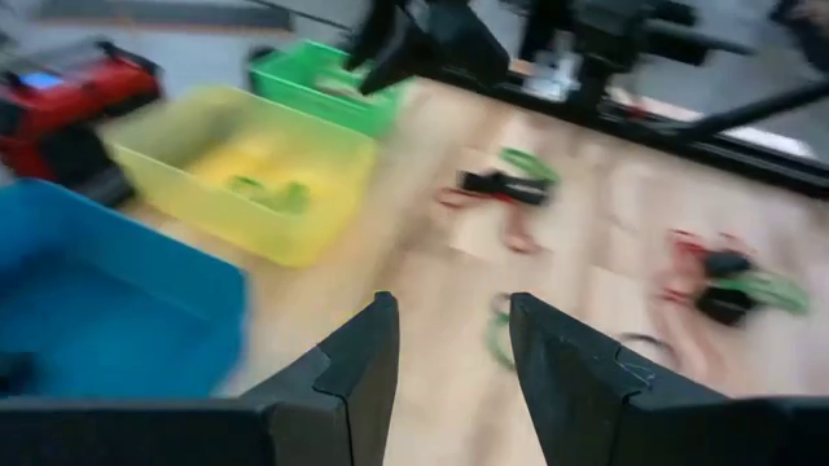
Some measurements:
Is the blue bin seen at (122, 303) to the left of the robot's fingers?
Options: No | Yes
Yes

Gripper fingertips to the green basket seen at (292, 88), straight line: more than 30 in?
Options: Yes | No
No

To be placed on the yellow basket seen at (254, 170), does the blue bin seen at (122, 303) have to go down or up in the frame?
Options: down | up
up

Moving the blue bin seen at (122, 303) so it sits at the green basket seen at (292, 88): farther from the camera, or closer to the camera?
Options: farther | closer
farther

The yellow basket seen at (254, 170) is the destination. Which way should the blue bin seen at (122, 303) be pushed: left or right?
Options: right | left
right

